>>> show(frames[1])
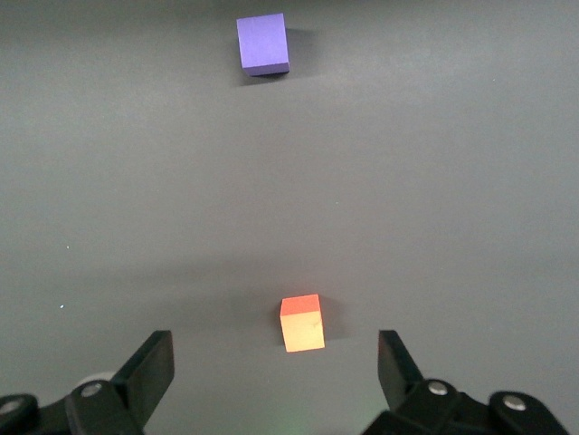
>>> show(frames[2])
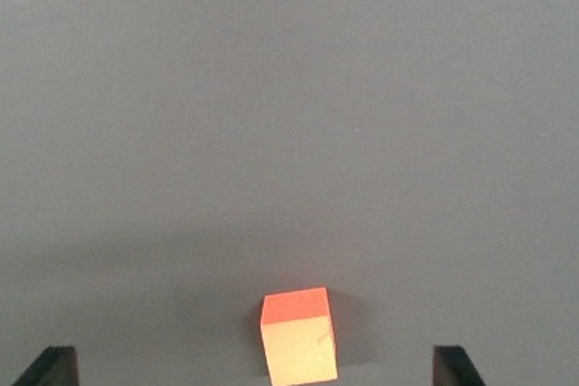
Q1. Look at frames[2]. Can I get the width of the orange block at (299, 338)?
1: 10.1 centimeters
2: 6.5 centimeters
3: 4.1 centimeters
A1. 2

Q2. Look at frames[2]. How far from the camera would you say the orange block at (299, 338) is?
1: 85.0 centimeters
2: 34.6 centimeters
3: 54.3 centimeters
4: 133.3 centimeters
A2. 3

